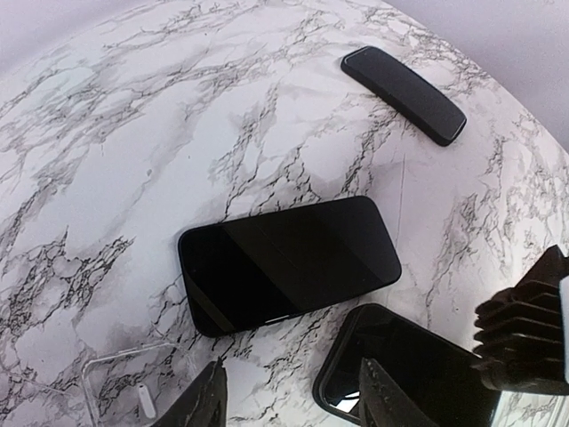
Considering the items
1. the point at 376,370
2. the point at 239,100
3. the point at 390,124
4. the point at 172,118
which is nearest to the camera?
the point at 376,370

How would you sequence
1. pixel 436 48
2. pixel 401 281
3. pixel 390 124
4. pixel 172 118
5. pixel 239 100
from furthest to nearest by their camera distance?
pixel 436 48 → pixel 390 124 → pixel 239 100 → pixel 172 118 → pixel 401 281

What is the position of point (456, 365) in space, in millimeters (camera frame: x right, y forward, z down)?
(118, 174, 103)

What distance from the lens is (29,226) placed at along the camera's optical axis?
0.175 metres

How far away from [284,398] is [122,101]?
280mm

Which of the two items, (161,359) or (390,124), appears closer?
(161,359)

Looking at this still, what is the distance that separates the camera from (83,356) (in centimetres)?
14.8

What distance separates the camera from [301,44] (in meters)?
0.317

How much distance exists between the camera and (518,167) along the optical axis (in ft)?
0.981

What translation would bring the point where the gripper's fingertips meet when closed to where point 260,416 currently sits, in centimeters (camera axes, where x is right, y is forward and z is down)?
(-1.9, 6.2, 6.6)

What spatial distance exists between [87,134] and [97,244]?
10.9 cm

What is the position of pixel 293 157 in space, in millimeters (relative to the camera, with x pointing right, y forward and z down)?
(3, 239, -51)

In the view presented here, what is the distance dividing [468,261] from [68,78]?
0.441m

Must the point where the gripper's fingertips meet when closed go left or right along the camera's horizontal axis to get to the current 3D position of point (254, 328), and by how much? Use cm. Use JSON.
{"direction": "left", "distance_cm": 2.2}

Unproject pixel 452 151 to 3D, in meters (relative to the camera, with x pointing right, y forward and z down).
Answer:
(0.173, 0.281, -0.072)

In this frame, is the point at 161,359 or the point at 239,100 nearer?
the point at 161,359

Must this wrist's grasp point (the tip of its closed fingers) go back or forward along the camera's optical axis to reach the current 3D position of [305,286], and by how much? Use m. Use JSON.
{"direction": "forward", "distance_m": 0.094}

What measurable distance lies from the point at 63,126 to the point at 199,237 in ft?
0.608

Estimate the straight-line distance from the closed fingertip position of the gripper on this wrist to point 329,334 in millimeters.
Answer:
97

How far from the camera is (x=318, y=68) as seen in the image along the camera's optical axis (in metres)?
0.299

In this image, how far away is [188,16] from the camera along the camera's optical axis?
12.47 inches

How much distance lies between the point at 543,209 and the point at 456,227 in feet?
0.556

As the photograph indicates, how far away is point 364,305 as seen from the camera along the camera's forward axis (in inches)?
7.15

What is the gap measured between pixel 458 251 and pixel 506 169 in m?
0.156

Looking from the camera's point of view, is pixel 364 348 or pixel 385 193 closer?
pixel 364 348

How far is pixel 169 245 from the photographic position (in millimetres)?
192

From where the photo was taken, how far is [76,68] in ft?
0.823
